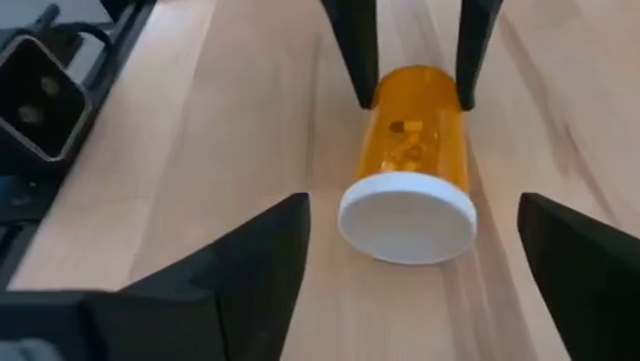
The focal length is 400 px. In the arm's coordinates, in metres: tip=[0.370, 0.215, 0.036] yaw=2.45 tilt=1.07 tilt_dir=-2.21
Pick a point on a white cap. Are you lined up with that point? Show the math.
White cap: pixel (406, 212)
Spot straight below the gripper: (414, 278)
Gap right in the picture ≈ -0.002 m
Gap up in the picture ≈ 0.009 m
Picture right, in the arm's axes = (cos(yaw), sin(yaw)) = (cos(2.45), sin(2.45)) = (-0.770, 0.638)
Picture up, in the arm's axes = (-sin(yaw), cos(yaw)) = (-0.638, -0.770)
Move = gap right * picture right + gap up * picture up = -0.002 * (-0.770, 0.638) + 0.009 * (-0.638, -0.770) = (-0.004, -0.008) m
Target = tip + move = (0.370, 0.215) + (-0.004, -0.008) = (0.366, 0.207) m
Distance to move = sqrt((-0.004)^2 + (-0.008)^2) = 0.009 m
Lined up (within 0.02 m)? 0.009 < 0.02, so yes
